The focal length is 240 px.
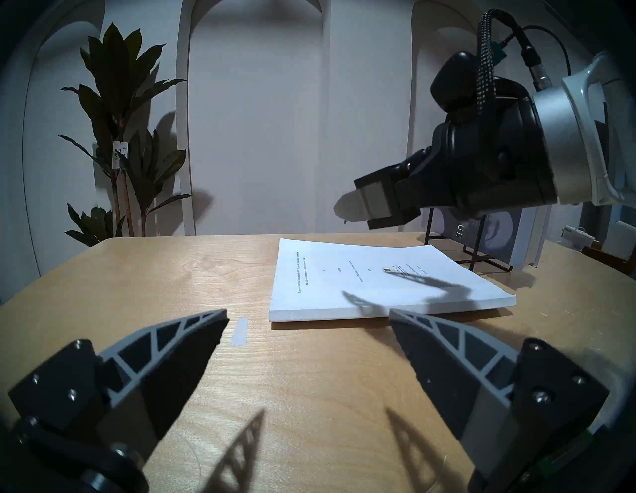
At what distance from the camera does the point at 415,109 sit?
1522 millimetres

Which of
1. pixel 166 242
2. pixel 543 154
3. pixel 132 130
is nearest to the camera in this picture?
pixel 543 154

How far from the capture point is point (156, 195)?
45.37 inches

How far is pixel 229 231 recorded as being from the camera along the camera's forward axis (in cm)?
153.8

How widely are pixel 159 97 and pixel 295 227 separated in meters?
1.053

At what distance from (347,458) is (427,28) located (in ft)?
7.146

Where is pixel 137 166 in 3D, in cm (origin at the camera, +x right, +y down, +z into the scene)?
(-82.3, -36.9, 103.6)

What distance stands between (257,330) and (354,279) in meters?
0.146

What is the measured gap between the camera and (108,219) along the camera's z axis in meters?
1.051

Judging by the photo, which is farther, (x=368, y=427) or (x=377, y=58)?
(x=377, y=58)

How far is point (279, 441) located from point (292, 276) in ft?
0.682

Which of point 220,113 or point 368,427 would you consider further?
point 220,113

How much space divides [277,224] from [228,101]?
2.574ft

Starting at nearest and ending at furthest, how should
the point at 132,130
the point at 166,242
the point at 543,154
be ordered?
the point at 543,154
the point at 166,242
the point at 132,130

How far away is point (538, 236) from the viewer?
0.299 m

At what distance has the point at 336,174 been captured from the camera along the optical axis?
1.371m

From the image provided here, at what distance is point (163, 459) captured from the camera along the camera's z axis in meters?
0.112

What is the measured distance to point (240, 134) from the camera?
1.385 meters

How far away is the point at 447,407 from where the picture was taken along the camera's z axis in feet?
0.234

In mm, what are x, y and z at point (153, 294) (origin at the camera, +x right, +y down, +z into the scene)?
(-205, 64, 293)

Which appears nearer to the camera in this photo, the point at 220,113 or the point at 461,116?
the point at 461,116

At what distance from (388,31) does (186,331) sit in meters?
1.722

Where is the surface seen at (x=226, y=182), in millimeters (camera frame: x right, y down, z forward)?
(-522, -381, 1451)
